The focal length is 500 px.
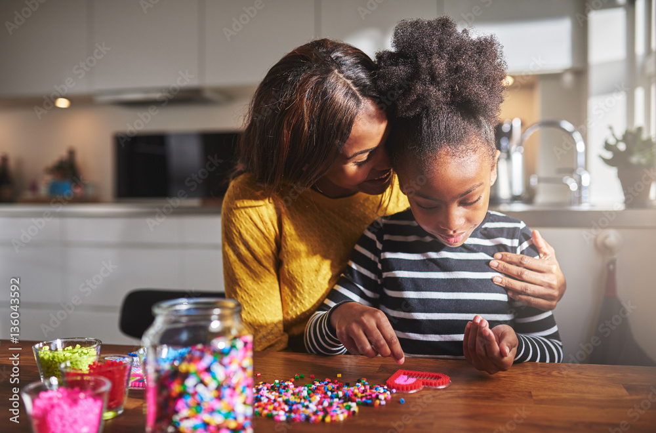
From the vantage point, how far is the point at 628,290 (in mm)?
1421

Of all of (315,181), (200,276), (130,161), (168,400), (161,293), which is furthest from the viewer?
(130,161)

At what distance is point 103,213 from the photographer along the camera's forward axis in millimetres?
2760

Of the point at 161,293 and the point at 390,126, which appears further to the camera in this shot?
the point at 161,293

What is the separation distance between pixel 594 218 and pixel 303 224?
1017mm

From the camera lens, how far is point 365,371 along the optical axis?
0.77 m

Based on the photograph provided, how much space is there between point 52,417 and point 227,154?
2783mm

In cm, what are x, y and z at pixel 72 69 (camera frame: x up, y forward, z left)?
(92, 314, 159)

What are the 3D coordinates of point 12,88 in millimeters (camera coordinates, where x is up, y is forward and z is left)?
(827, 3252, 2033)

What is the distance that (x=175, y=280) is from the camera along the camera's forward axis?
2688 mm

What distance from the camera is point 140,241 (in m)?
2.74

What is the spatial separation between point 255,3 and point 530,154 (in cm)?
176

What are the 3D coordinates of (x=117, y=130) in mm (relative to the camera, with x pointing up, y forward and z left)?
(579, 3385, 1412)

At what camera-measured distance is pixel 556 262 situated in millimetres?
931

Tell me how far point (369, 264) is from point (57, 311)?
2488 millimetres

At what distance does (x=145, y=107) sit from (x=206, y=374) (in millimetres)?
3153

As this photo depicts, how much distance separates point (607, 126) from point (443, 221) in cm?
198

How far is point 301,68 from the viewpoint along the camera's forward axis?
955mm

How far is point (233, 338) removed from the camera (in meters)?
0.50

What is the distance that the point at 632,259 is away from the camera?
1440 millimetres

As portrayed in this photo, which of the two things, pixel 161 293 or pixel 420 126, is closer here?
pixel 420 126

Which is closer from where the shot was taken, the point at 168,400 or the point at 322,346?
the point at 168,400

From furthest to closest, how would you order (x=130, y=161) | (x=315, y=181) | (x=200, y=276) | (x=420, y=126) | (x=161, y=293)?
(x=130, y=161)
(x=200, y=276)
(x=161, y=293)
(x=315, y=181)
(x=420, y=126)
